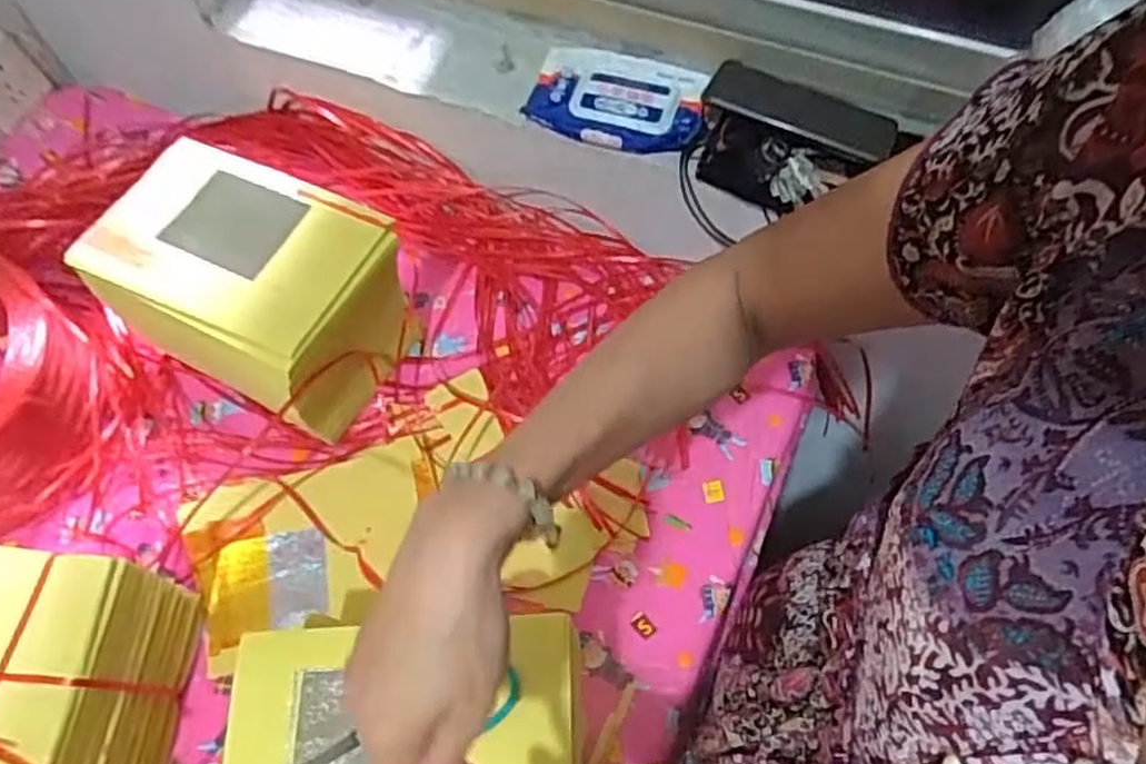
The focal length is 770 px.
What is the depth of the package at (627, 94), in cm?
73.6
